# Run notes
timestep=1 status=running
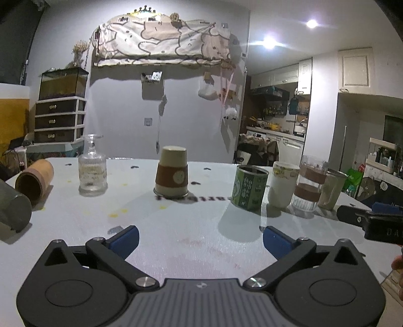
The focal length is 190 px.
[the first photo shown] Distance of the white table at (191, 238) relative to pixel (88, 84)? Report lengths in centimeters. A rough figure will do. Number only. 128
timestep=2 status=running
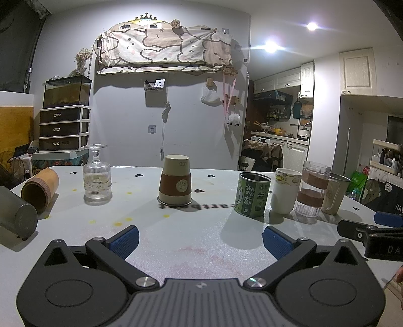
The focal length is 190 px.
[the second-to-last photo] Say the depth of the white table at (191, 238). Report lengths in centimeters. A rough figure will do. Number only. 27
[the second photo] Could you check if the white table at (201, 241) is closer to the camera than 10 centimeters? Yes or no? No.
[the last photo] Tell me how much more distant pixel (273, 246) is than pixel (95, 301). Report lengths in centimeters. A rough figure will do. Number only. 8
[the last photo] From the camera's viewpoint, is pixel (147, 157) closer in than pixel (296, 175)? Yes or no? No.
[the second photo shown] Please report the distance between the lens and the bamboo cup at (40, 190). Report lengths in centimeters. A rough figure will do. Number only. 29
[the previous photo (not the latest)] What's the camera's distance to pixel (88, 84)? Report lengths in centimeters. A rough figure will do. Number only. 98
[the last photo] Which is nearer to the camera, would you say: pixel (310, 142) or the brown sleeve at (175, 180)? brown sleeve at (175, 180)
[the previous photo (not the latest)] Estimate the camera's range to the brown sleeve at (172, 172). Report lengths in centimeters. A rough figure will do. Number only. 39
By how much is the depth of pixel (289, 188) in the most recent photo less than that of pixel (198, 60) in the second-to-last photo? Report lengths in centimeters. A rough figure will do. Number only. 69
